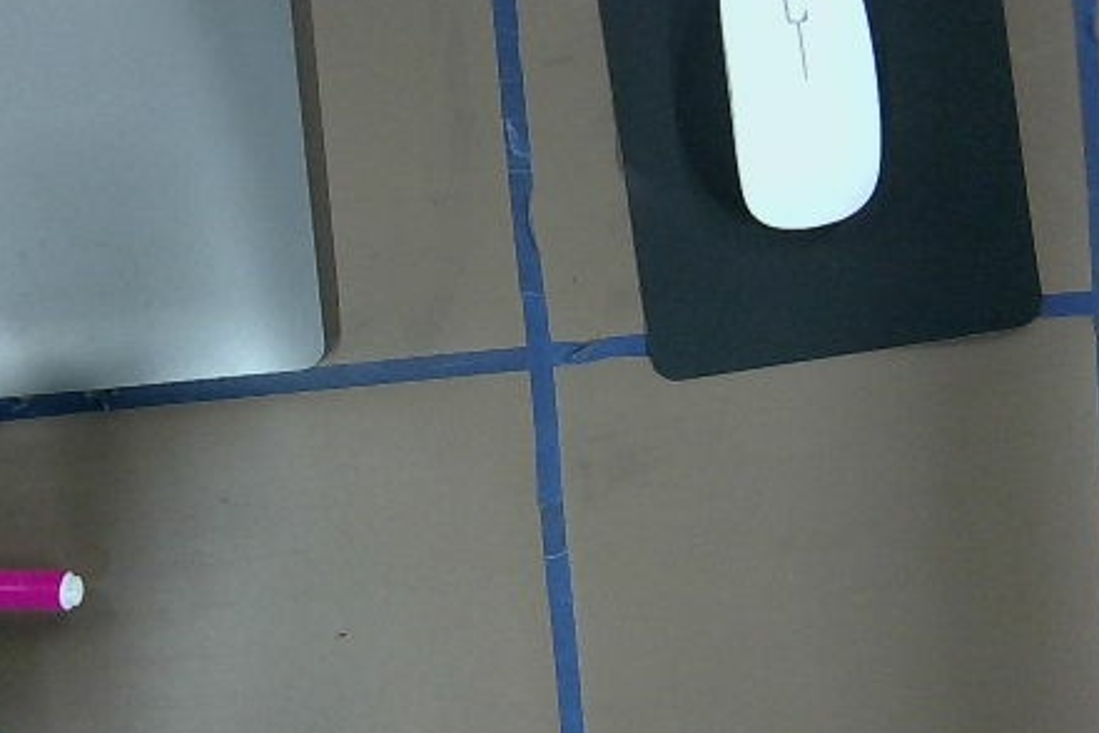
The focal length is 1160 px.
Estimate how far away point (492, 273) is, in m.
0.48
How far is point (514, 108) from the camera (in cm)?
47.8
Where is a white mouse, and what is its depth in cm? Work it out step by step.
Pixel: (798, 36)
Opposite edges: (728, 94), (876, 76)
Span in pixels = √((876 − 728)² + (94 − 76)²) = 149 px
Real span ≈ 5.9 cm
Distance = focal length × real span / span in pixels = 1160 × 5.9 / 149 = 45.9 cm
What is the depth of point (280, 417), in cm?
48.6
